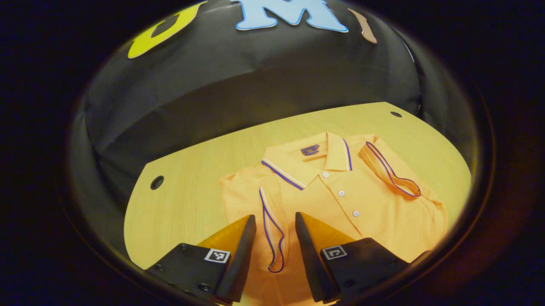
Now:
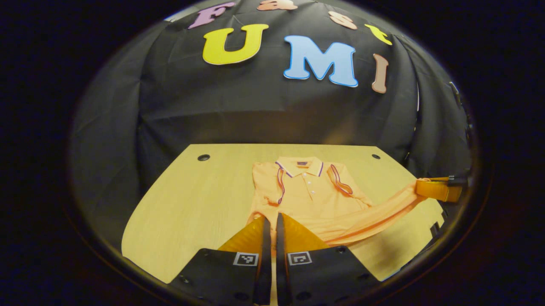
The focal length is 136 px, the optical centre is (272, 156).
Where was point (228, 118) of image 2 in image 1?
[173, 111]
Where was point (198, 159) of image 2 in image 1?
[151, 186]
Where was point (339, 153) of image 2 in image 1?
[353, 117]
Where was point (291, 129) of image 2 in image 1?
[271, 98]
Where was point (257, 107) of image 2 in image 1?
[207, 80]
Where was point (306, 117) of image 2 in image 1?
[289, 75]
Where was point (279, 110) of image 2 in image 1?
[242, 73]
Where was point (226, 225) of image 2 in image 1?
out of view
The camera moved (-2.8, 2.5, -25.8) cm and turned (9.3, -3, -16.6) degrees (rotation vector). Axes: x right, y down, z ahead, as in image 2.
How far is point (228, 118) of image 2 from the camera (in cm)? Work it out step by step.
Same point in image 1: (173, 111)
Lens distortion: too large to triangulate
Estimated depth ≈ 62.7 cm
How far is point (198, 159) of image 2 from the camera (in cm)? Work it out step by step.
Same point in image 1: (151, 186)
Lens distortion: too large to triangulate
Estimated depth ≈ 53.3 cm
